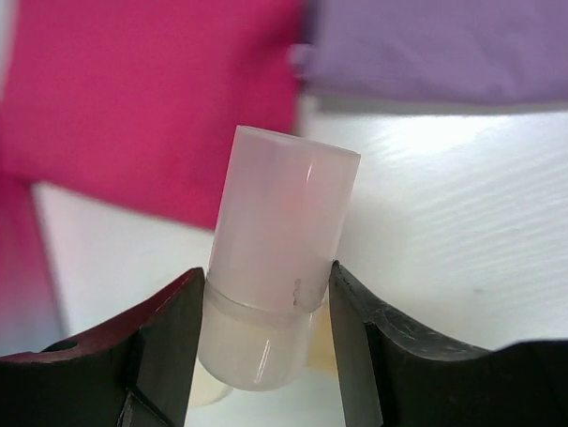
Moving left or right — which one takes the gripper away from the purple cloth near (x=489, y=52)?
Left.

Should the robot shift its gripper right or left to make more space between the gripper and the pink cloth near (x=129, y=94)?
Right.

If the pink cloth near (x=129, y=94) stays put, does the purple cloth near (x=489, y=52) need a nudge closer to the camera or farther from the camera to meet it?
Farther.

